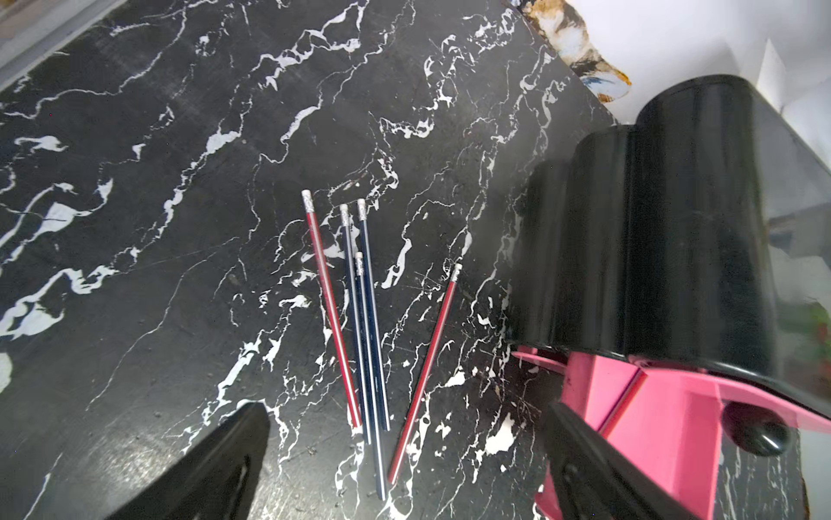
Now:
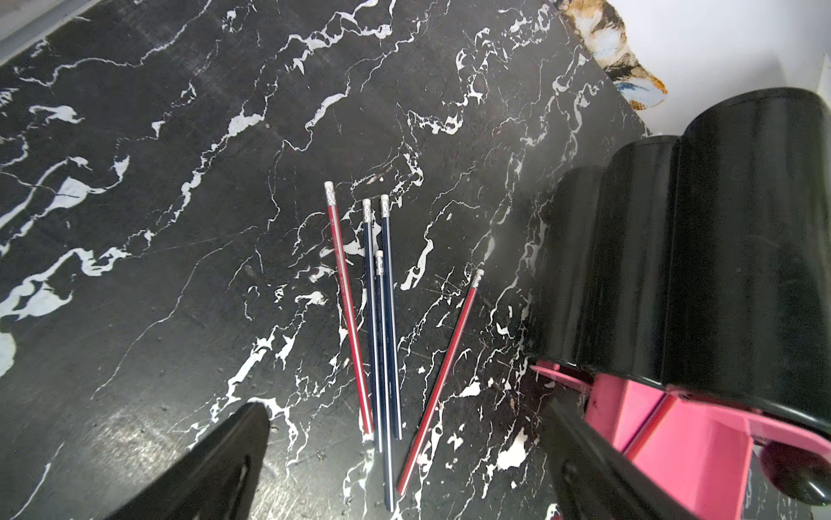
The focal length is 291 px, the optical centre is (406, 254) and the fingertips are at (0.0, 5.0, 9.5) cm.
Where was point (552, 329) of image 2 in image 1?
[529, 316]
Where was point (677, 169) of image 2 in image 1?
[631, 156]
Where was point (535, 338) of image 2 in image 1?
[514, 326]
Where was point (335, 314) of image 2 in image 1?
[318, 315]
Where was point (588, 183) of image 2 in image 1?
[556, 175]
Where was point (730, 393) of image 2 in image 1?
[682, 357]
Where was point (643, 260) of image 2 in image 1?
[605, 244]
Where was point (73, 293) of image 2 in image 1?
[64, 311]
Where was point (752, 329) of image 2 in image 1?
[696, 297]
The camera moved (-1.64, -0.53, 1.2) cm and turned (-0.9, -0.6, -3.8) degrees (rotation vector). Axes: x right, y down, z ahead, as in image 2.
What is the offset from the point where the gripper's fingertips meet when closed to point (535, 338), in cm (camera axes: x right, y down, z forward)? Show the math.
Match in image 1: (514, 326)
Lens distortion: small
With the camera's turn undone = (514, 326) rotated by (0.9, 0.6, 3.8) degrees = (512, 329)
Disparity in x = 512 - 535 = -23 px
Pixels from centre = 512 - 406 = 106 px
Depth = (focal length * move right - pixels from centre * move ahead) / disparity = (291 * (-1.64) - 106 * 1.2) / (-23) = (-477.24 - 127.2) / (-23) = -604.44 / (-23) = 26.3 cm
Right of the camera ≈ 11.6 cm
Down from the camera ≈ 7.1 cm
From the fingertips = (right, down, depth) - fingertips = (11.6, 7.1, 26.3) - (0.0, 5.0, 9.5) = (11.6, 2.1, 16.8) cm
Would closing now pinch that exact spot? no
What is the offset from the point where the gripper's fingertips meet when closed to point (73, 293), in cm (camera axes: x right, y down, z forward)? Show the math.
Match in image 1: (64, 311)
Lens distortion: small, but non-square pixels can throw off triangulation
Depth by eye ≈ 17.2 cm
Right of the camera ≈ -19.8 cm
Down from the camera ≈ 2.1 cm
From the fingertips = (right, down, depth) - fingertips = (-19.8, 2.1, 17.2) - (0.0, 5.0, 9.5) = (-19.8, -2.9, 7.7) cm
Would closing now pinch that exact spot? no
